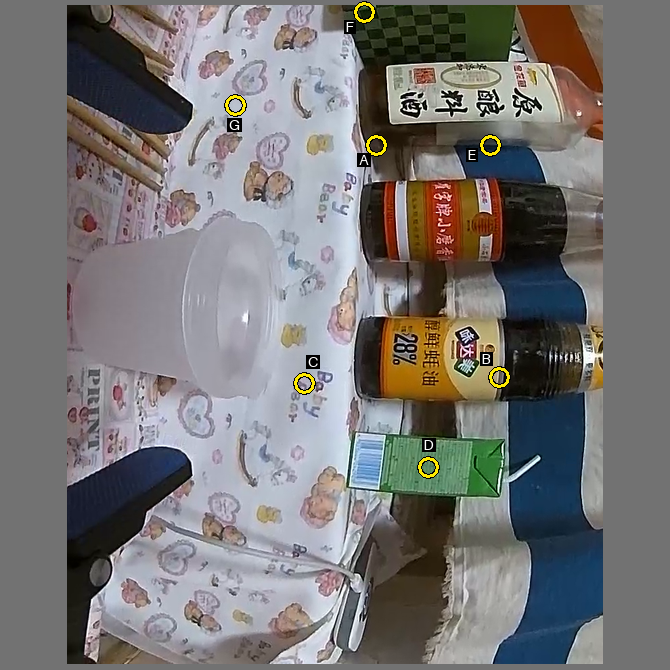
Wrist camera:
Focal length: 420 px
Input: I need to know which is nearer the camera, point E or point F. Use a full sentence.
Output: Measured from the camera, the closer of point E and point F is point F.
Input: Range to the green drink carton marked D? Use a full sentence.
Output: The distance between the lens and the green drink carton marked D is 266 millimetres.
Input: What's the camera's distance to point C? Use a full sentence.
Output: The depth at point C is 268 millimetres.
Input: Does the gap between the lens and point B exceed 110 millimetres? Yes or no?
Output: Yes
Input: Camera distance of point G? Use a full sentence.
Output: The range from the camera to point G is 280 millimetres.
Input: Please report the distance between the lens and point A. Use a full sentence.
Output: In this image, the depth of point A is roughly 314 millimetres.
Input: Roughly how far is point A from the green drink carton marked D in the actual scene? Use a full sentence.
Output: A string stretched from point A to the green drink carton marked D would measure 251 millimetres.
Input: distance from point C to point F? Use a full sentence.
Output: distance from point C to point F is roughly 271 millimetres
